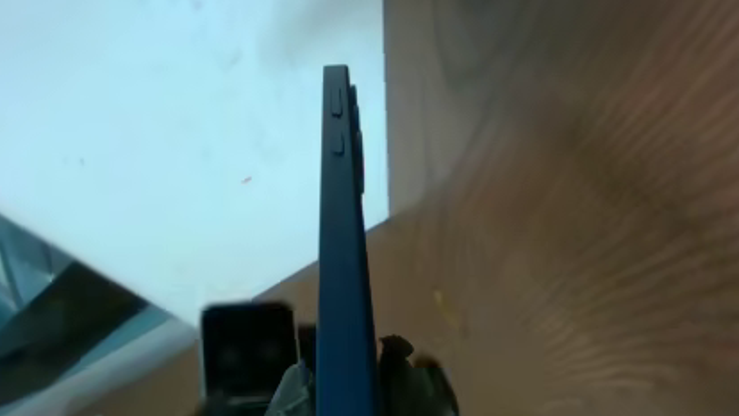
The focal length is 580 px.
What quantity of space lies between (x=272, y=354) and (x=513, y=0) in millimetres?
222

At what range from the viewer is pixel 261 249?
758 millimetres

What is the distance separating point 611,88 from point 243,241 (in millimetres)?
510

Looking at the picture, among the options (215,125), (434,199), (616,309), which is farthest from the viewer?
(434,199)

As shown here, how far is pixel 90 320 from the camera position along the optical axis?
0.811 meters

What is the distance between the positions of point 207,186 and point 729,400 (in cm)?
43.9

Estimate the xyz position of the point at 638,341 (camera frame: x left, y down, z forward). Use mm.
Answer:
(-179, 90, 400)

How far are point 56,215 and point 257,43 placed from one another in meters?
0.219

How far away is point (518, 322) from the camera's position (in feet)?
2.002

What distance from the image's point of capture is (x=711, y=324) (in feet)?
1.034

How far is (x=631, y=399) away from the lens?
0.461 metres

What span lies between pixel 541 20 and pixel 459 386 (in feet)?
2.182

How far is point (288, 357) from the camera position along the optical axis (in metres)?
0.244

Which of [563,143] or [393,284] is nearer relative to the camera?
[563,143]

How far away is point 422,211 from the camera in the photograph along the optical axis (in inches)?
28.52

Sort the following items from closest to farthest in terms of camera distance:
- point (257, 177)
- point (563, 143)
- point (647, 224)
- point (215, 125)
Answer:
1. point (647, 224)
2. point (563, 143)
3. point (215, 125)
4. point (257, 177)

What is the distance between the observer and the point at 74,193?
1.480ft

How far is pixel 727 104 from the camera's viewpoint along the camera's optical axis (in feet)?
0.751

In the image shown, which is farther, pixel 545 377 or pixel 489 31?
pixel 545 377

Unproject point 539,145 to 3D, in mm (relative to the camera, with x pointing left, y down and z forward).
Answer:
(-108, -40, 375)

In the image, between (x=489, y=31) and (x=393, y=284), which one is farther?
(x=393, y=284)

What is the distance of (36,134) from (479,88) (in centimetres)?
30.5

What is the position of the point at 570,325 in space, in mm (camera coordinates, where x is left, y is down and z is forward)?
(-165, 97, 492)
